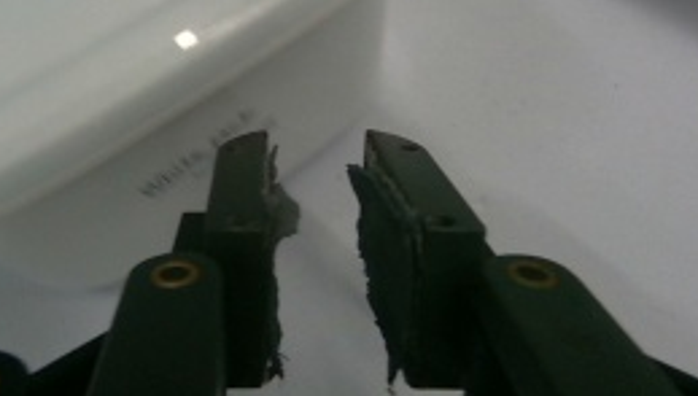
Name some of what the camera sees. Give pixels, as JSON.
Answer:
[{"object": "box", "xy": [76, 25]}]

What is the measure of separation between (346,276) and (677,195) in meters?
0.076

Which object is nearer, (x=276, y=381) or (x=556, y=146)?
(x=276, y=381)

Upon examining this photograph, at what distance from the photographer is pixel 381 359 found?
5.05 inches

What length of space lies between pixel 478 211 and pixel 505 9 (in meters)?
0.062

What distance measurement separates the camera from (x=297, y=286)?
13.5 cm

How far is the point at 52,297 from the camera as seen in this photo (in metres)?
0.121

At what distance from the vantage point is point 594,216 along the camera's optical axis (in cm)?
14.0

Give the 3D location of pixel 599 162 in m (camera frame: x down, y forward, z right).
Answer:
(-0.009, 0.145, 0.058)

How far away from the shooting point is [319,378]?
127 millimetres

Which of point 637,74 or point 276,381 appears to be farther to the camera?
point 637,74

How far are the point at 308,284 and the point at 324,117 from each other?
39 mm

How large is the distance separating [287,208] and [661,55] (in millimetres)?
103

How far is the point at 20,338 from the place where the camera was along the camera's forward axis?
12.0 centimetres

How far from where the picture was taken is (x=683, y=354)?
5.05 inches

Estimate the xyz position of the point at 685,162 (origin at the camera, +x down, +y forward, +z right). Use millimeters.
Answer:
(-9, 145, 76)

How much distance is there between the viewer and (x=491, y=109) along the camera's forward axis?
0.152 m
